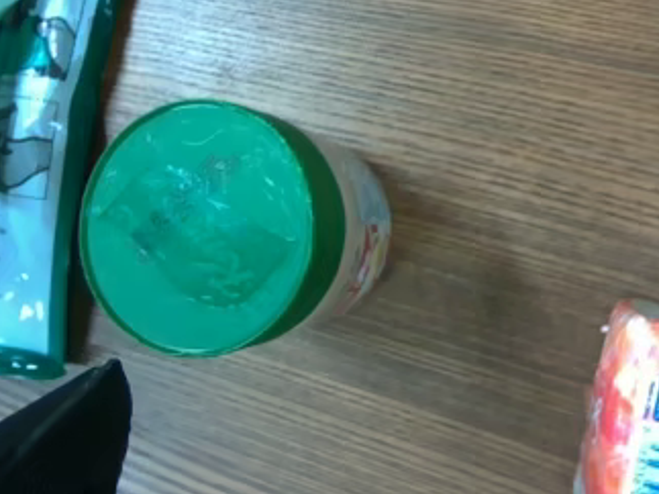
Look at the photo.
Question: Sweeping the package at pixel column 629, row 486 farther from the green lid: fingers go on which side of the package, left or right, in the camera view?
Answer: left

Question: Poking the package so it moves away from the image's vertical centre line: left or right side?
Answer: left

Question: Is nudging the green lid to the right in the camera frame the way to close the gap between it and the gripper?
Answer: yes

